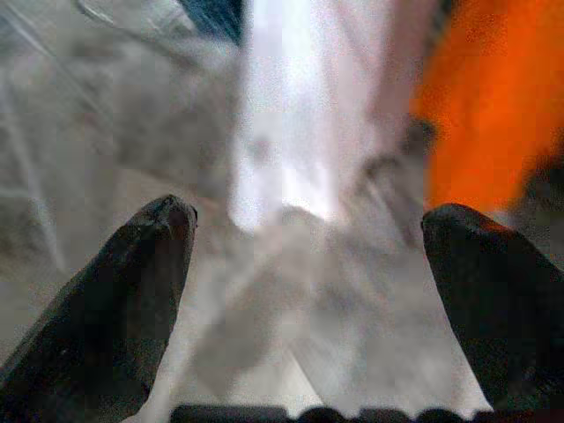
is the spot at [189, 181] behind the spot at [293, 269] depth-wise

yep

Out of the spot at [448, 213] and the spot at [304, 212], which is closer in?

the spot at [448, 213]

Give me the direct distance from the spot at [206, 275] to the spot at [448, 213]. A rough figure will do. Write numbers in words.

seventy-one centimetres

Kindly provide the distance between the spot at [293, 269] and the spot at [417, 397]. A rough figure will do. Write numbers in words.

thirty-one centimetres

